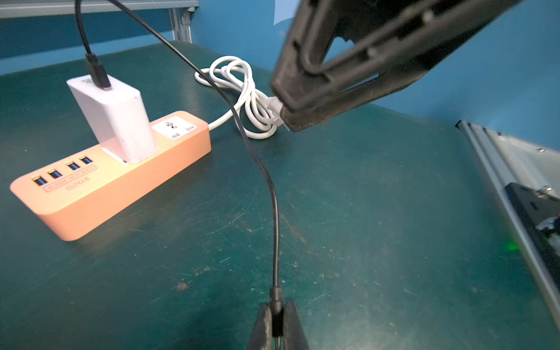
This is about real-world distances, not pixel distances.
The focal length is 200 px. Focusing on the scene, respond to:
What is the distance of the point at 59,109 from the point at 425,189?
46.1 centimetres

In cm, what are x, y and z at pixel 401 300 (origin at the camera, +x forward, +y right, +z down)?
(15.6, 9.7, 9.4)

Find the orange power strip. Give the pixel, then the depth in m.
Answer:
[101,182], 0.146 m

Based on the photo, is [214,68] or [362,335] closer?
[362,335]

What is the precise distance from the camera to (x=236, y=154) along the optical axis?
239mm

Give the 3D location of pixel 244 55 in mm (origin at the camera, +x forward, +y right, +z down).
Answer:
(512, -90, -274)

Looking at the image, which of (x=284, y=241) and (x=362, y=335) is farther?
(x=284, y=241)

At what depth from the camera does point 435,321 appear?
0.15 metres

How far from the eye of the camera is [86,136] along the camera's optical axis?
0.22 metres

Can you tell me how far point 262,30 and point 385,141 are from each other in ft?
1.18

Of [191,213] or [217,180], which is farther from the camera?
[217,180]

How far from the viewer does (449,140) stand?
36.8cm

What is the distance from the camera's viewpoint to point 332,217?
20.0 cm

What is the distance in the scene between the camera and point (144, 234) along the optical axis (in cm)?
15.4

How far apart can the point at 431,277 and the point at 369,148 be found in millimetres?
177

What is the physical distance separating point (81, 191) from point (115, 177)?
0.070ft

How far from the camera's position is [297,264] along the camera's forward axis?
0.16 metres

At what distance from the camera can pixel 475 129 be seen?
1.364 ft

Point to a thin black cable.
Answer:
[265,172]

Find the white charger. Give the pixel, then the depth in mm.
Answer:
(113, 120), 143 mm
